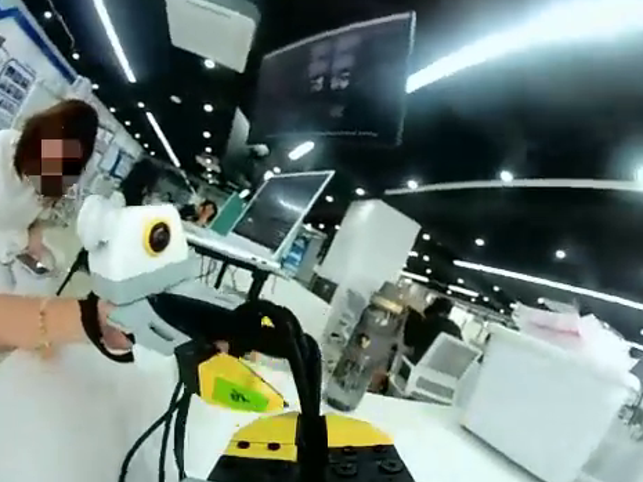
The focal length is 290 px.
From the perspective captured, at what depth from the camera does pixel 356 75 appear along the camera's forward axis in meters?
0.636

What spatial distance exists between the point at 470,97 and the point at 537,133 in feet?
2.444

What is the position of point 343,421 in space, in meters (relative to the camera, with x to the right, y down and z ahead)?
(0.008, 0.065, 0.091)

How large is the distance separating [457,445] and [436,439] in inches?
2.25

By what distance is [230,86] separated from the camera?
364.7 cm

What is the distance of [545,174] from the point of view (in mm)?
2496

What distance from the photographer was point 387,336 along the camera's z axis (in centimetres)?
48.1

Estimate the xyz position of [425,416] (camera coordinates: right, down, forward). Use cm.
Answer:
(25.3, 41.6, 57.9)

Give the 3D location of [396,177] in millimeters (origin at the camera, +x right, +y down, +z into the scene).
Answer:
(1176, -1025, 4470)

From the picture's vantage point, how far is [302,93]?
773mm

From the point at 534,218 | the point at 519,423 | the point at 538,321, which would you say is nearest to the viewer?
the point at 519,423

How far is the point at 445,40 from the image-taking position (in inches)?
69.11

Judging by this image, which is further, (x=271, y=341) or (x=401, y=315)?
(x=401, y=315)

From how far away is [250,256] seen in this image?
588mm

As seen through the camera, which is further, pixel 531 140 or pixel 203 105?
pixel 203 105

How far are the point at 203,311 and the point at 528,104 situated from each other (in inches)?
113.99

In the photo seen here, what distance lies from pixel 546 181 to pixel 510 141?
565 millimetres

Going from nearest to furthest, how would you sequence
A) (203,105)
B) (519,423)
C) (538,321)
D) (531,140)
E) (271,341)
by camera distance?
(271,341), (519,423), (538,321), (531,140), (203,105)

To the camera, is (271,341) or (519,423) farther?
(519,423)

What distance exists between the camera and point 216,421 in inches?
10.96

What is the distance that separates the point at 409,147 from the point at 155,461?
13.016 ft

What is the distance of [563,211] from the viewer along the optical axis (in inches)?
109.63

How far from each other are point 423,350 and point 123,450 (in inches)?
93.73
